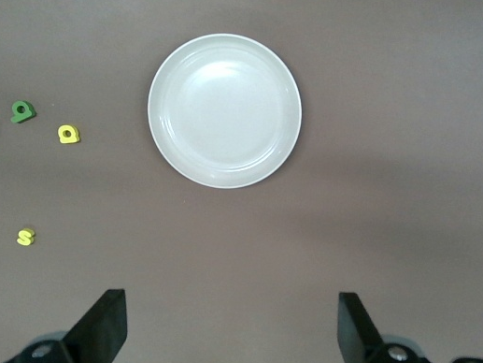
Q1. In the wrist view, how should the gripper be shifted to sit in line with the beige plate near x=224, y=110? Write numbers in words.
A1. Three centimetres to the left; ten centimetres up

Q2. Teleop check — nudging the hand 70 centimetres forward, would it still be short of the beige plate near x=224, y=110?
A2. No

